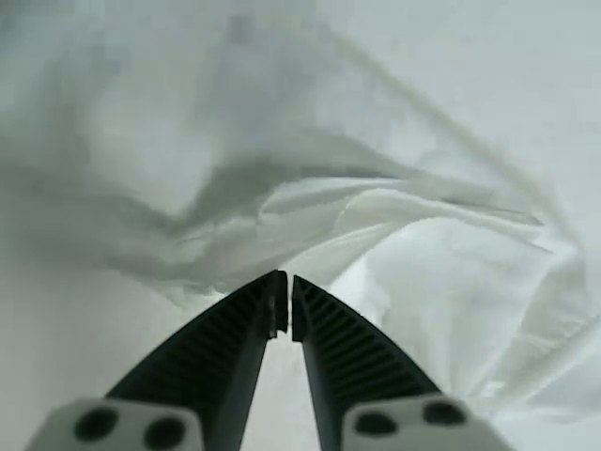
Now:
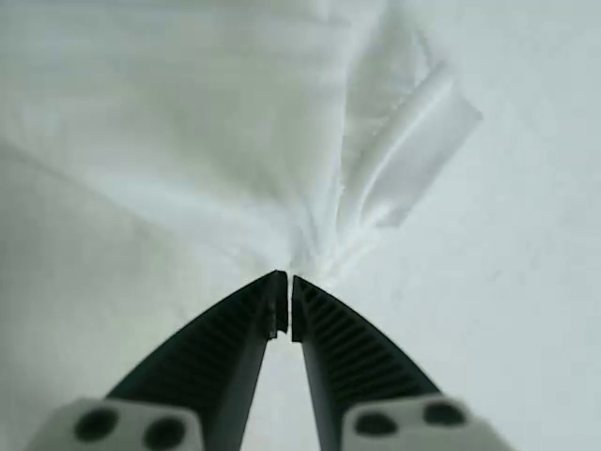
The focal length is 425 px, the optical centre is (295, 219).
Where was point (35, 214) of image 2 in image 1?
hidden
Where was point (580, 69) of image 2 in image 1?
out of view
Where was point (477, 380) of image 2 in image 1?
out of view
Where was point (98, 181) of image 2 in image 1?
hidden
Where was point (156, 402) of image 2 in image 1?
on the gripper
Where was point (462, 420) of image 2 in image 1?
on the gripper
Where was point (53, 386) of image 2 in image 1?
out of view
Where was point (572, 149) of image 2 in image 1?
out of view
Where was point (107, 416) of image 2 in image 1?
on the gripper
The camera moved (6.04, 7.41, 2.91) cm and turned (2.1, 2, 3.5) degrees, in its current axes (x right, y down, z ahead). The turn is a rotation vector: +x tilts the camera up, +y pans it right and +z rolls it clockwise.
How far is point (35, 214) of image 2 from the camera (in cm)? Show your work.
Match in image 1: hidden, so can't triangulate
Depth ~ 18.1 cm
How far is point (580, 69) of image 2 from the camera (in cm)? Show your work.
Match in image 1: out of view, so can't triangulate
Depth ~ 15.9 cm
